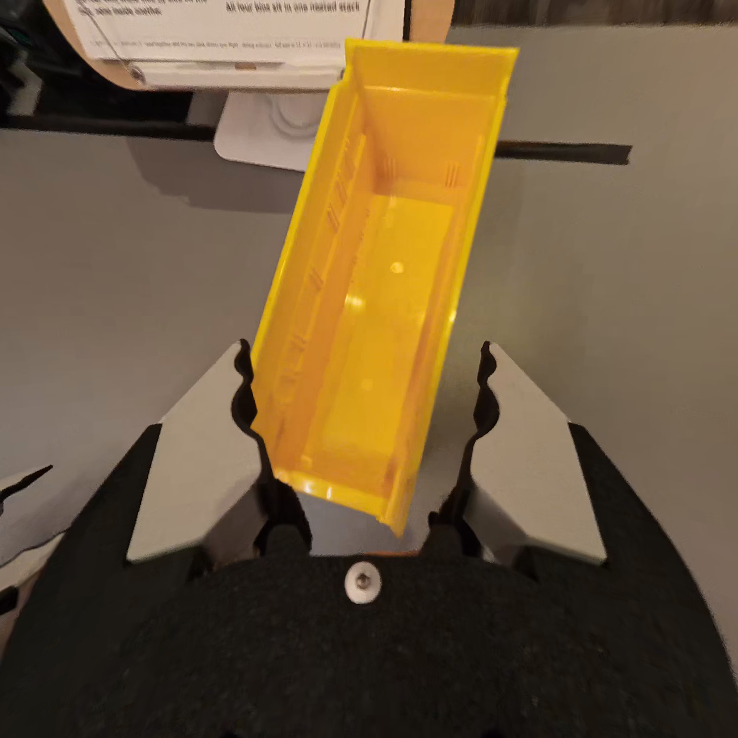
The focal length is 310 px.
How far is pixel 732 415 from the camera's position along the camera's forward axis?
0.30 meters

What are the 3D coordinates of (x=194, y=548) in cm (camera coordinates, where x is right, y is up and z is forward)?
(-3.3, -3.4, 5.8)

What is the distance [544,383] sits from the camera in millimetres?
324

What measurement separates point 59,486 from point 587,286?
0.65 meters

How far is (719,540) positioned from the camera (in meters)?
0.28

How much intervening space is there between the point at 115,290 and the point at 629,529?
53.0cm

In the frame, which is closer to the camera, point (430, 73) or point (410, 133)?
point (430, 73)

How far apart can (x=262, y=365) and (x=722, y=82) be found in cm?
57.5

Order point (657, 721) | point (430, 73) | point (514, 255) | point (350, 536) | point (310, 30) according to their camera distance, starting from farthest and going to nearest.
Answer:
point (514, 255) > point (350, 536) > point (310, 30) > point (430, 73) > point (657, 721)

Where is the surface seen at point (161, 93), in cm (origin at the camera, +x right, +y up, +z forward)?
(-29.3, 38.9, 43.8)

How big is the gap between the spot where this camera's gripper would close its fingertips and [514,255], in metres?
0.28

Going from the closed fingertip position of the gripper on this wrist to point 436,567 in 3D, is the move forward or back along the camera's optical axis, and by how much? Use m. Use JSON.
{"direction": "back", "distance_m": 0.101}

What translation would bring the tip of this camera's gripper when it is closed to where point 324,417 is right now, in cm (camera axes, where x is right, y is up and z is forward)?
(-4.0, -6.0, 13.6)

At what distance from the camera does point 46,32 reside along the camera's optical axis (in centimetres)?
39.8

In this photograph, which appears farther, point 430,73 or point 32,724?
point 430,73

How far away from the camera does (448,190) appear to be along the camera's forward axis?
293 millimetres

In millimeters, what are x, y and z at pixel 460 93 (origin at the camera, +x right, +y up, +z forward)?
(66, 197, 221)

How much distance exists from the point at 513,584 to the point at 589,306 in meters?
0.36

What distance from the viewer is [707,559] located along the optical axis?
0.28 meters

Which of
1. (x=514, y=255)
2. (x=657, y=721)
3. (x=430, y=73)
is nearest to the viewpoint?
(x=657, y=721)

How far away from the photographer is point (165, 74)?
269 millimetres

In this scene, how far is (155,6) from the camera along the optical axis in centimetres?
24.9

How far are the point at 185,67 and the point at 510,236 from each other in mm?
347

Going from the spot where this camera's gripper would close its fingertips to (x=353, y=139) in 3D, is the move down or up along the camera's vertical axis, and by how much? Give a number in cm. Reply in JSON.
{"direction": "up", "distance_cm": 16.6}

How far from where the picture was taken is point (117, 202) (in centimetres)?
42.3

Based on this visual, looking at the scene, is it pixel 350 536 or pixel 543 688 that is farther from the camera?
pixel 350 536

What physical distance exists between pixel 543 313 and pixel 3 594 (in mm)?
552
